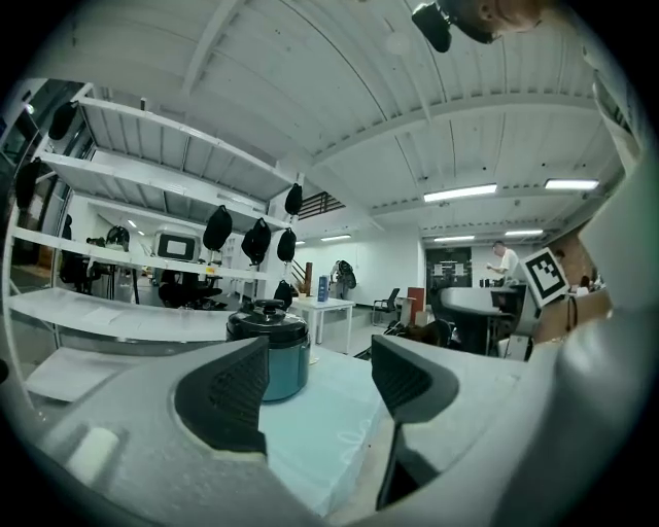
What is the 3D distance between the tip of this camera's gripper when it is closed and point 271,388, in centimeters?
37.9

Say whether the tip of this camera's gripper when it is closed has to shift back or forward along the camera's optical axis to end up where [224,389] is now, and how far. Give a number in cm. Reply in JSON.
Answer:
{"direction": "back", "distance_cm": 6.4}

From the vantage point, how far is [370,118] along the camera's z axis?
1443 millimetres

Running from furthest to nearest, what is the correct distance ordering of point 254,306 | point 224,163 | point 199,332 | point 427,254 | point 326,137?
point 427,254
point 326,137
point 224,163
point 199,332
point 254,306

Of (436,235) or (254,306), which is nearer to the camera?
(254,306)

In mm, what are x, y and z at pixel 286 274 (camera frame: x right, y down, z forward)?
(-306, 106, 1226)

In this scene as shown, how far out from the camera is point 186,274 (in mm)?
1559

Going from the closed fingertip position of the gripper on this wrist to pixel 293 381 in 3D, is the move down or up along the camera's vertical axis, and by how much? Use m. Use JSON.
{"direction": "down", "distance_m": 0.282}

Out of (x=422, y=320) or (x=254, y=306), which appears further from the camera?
(x=422, y=320)

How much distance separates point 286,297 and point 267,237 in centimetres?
46.1

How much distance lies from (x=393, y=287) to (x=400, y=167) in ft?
10.63

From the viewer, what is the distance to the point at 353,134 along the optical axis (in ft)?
5.64

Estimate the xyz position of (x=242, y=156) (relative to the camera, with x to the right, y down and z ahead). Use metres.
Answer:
(-0.601, -0.763, 0.934)

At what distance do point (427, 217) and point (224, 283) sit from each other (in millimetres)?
6043

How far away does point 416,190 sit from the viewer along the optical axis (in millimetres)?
2746

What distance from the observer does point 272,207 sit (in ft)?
5.58

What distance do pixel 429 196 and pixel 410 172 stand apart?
531 millimetres

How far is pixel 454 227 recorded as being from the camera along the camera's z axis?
13.074 feet

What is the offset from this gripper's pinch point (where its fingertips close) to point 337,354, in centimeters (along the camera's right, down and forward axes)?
(5.4, 41.6, 59.9)

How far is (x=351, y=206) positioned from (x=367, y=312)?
2.66 meters

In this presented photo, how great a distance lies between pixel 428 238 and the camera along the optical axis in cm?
468.8

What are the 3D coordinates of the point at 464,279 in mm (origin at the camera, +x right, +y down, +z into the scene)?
(5265, 693, 4675)

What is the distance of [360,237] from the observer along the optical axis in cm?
517.2

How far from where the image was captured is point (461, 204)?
281.0 centimetres

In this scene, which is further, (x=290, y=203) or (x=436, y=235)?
(x=436, y=235)

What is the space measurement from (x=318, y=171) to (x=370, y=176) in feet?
3.11

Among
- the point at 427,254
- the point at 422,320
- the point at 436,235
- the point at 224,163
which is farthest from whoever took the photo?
the point at 427,254
